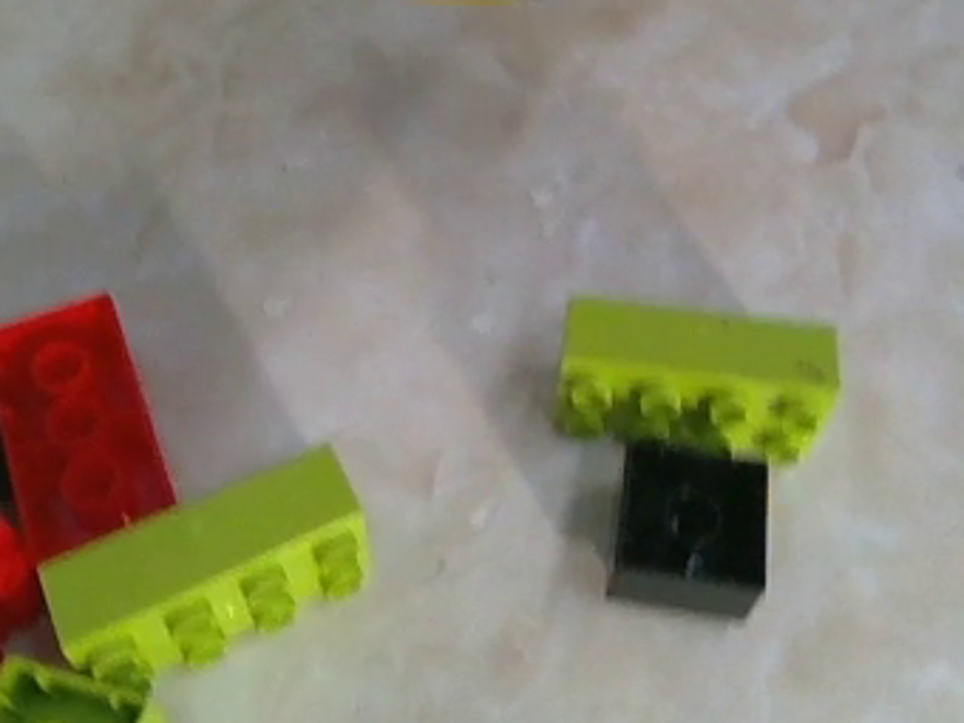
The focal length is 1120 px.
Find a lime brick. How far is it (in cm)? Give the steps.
Pixel: (225, 565)
Edges: (61, 638), (360, 516)
Apparent span = √((360 − 61)² + (638 − 516)²) = 323 px
True span ≈ 6.2 cm
Distance = focal length × true span ÷ apparent span = 1120 × 6.2 ÷ 323 = 21.5 cm
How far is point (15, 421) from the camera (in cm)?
25.5
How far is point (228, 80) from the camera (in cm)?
35.3
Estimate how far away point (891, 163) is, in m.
0.34
